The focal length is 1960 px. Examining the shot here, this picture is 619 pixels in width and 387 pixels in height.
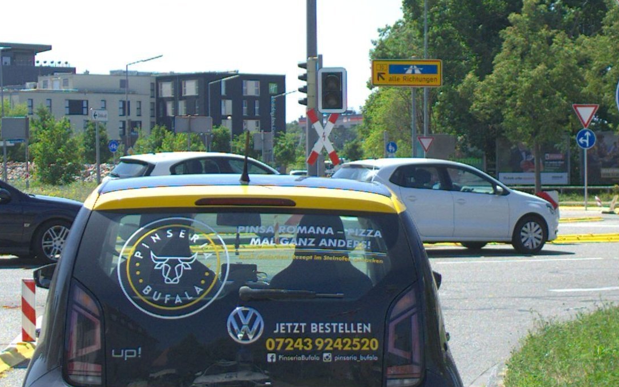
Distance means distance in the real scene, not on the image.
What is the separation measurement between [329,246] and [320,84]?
3686 cm

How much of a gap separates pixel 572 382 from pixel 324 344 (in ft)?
22.2

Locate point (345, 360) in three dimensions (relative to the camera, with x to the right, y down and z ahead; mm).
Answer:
(121, 551, 6533)

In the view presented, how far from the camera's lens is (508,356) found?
52.7ft

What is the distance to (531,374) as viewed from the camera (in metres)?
13.1

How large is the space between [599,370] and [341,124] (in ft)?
99.6

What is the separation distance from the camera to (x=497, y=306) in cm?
2087

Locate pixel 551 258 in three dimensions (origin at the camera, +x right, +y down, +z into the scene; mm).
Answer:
(3516, 945, 28741)

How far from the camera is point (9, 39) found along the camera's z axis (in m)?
16.0

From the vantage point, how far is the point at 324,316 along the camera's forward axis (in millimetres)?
6577

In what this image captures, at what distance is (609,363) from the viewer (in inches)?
541

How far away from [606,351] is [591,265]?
1316 cm

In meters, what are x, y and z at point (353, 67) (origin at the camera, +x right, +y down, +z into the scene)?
(0.96, -2.74, 43.16)

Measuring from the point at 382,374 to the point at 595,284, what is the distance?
17.9 m

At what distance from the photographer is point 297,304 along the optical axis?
705 centimetres

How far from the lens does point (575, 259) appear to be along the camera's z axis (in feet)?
94.3

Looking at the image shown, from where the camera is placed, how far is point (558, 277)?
82.6ft
